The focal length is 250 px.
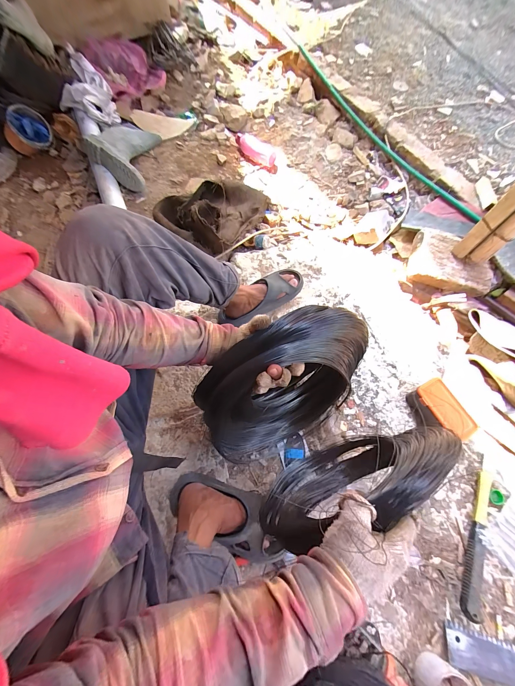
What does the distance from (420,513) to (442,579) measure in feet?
0.373

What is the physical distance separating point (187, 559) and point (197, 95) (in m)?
1.729

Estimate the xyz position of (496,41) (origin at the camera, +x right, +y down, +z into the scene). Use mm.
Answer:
(1151, -1452, 1209)

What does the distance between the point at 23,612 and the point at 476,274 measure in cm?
124.4

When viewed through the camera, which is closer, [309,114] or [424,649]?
[424,649]

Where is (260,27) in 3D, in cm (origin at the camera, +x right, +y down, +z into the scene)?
(1.4, -144.7, 114.9)

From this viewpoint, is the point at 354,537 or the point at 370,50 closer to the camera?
the point at 354,537

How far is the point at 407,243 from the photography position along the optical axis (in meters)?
1.036

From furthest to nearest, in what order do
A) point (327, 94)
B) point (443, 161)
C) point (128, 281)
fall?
point (327, 94) → point (443, 161) → point (128, 281)

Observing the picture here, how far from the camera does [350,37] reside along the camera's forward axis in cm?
117.7

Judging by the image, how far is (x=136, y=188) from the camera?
1.037 m

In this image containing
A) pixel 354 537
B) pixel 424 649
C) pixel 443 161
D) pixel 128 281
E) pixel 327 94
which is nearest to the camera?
pixel 354 537

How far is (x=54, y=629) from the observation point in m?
0.267

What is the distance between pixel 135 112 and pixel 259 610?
1.688 meters

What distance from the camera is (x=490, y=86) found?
1.118 meters

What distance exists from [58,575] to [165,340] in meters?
0.263

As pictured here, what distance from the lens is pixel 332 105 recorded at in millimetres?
1179

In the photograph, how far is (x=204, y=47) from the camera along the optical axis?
1.175m

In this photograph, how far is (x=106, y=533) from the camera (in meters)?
0.252

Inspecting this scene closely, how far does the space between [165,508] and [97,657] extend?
35.7 centimetres

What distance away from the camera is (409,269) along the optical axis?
3.162 feet

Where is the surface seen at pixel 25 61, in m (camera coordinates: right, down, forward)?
(-0.860, -1.046, 0.933)

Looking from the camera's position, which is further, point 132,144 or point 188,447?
point 132,144
